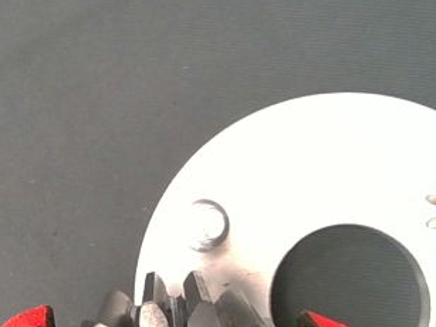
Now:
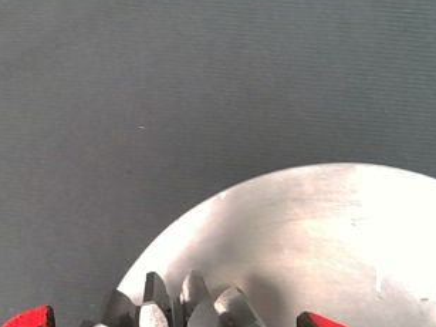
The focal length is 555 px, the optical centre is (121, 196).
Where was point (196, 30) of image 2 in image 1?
out of view
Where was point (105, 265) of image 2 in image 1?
[155, 177]
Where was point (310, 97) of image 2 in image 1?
[320, 44]
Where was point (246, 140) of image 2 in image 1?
[269, 78]
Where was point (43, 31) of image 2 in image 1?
out of view
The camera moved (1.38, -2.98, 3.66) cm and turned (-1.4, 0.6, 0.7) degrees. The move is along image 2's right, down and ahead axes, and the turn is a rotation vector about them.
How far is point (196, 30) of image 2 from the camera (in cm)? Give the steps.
In image 1: out of view, so can't triangulate
Depth by eye ≈ 15.2 cm
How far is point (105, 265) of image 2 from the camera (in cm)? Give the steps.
In image 1: (155, 177)
Lens distortion: small
Without the rotation = (155, 177) rotated by (1.4, -0.6, -0.7) degrees = (149, 163)
Disparity in y = 163 - 265 = -102 px
Pixels from centre = 163 - 196 = -33 px
Depth = (focal length · move down - pixels from centre · move ahead) / disparity = (555 · (-2.98) - (-33) · 3.66) / (-102) = (-1653.9 - (-120.78)) / (-102) = -1533.12 / (-102) = 15.0 cm
